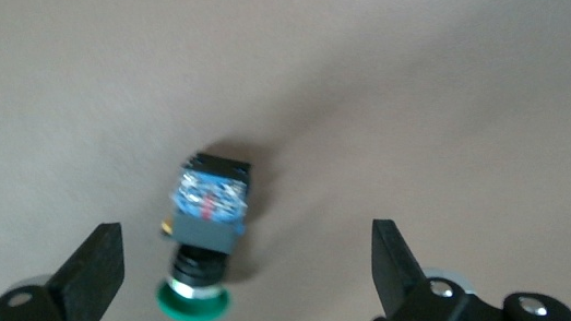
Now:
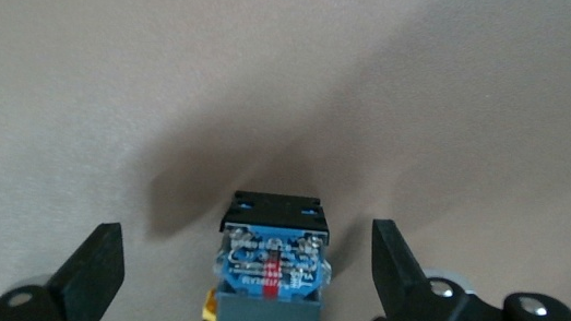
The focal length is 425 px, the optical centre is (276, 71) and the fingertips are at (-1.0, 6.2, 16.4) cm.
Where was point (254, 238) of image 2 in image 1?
[198, 181]
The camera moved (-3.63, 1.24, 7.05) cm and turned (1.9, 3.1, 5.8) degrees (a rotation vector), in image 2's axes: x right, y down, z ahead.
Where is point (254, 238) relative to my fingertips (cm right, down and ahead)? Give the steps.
In image 1: (198, 181)
Lens distortion: small
Corrected for the turn = (198, 181) rotated by (-1.9, -3.1, -5.8) degrees = (186, 206)
Parallax in x = 186 − 254 = -68 px
Pixels from centre = 186 − 276 = -90 px
Depth = (focal length × move right − pixels from centre × move ahead) ÷ parallax = (425 × (-3.63) − (-90) × 7.05) ÷ (-68) = (-1542.75 − (-634.5)) ÷ (-68) = -908.25 ÷ (-68) = 13.4 cm
Right of the camera = (x − centre x) × depth ÷ focal length = (254 − 276) × 13.4 ÷ 425 = -0.7 cm
Down from the camera = (y − centre y) × depth ÷ focal length = (238 − 71) × 13.4 ÷ 425 = 5.3 cm
From the fingertips = (right, down, depth) − fingertips = (-0.7, 5.3, 13.4) − (-1.0, 6.2, 16.4) = (0.3, -0.9, -3.0) cm
Between the fingers? maybe
